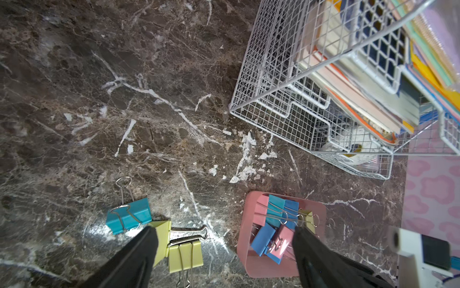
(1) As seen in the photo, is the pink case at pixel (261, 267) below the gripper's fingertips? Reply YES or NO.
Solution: YES.
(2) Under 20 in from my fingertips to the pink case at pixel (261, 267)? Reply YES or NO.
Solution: YES.
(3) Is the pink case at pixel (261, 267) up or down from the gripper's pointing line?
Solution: Down.
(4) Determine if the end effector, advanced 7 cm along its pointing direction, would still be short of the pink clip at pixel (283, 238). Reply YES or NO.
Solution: YES.
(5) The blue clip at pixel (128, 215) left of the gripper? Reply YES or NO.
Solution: YES.
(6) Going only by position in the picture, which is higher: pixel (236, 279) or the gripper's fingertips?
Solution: The gripper's fingertips.
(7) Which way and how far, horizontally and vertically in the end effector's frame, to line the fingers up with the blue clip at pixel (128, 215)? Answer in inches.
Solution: 5.0 in left / 3.4 in down.
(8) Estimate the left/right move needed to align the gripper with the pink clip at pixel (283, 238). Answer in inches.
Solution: 4.4 in right.
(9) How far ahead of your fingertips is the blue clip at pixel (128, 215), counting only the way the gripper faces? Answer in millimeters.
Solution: 88 mm.
